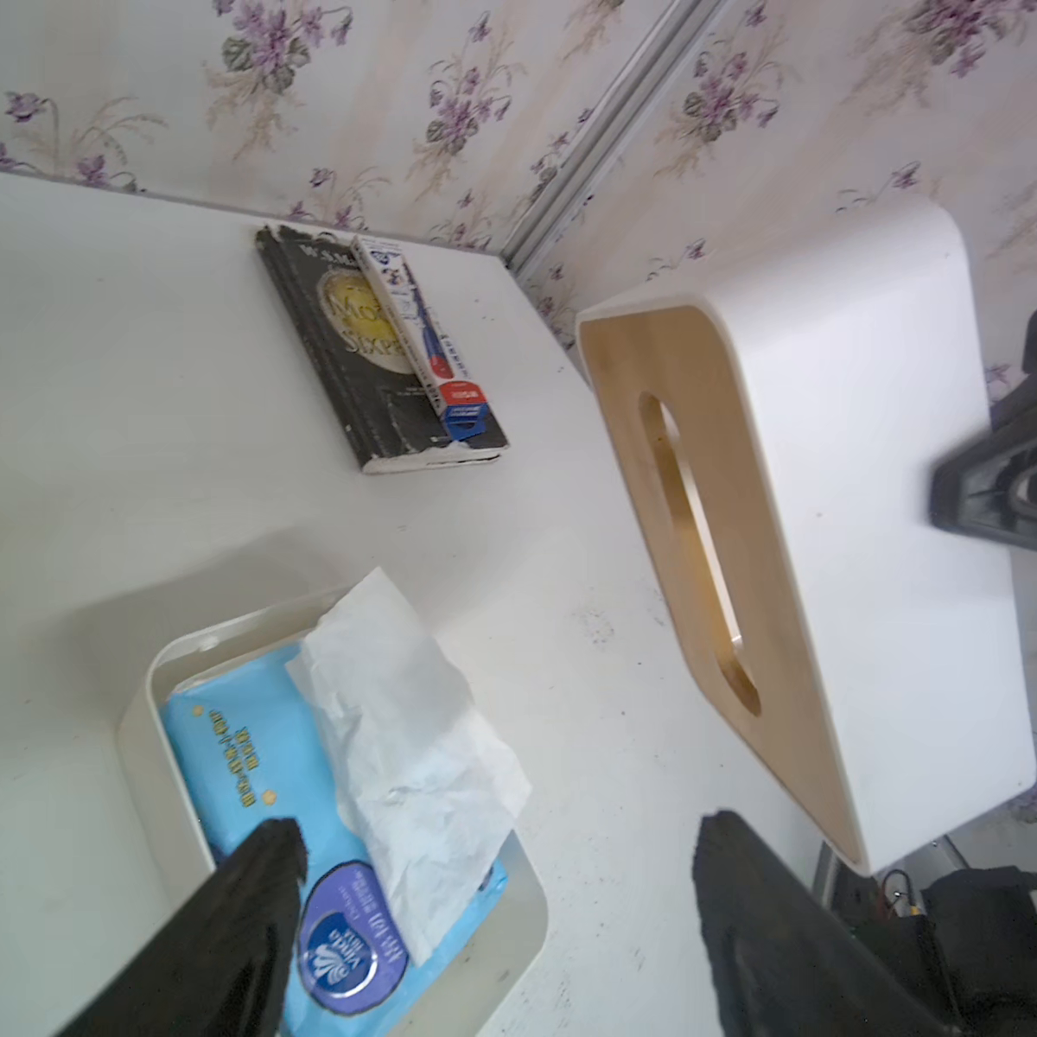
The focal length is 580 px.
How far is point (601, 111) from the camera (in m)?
0.715
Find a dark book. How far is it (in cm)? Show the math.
Position in the image: (397, 434)
Opposite edges: (256, 240), (447, 466)
Size in the image = sqrt((447 - 256)^2 + (466 - 240)^2) = 296 px
Physical size: about 22.7 cm
Distance from the camera = focal length * physical size / size in the image = 580 * 22.7 / 296 = 44.5 cm
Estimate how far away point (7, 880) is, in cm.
20.8
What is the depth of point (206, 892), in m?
0.075
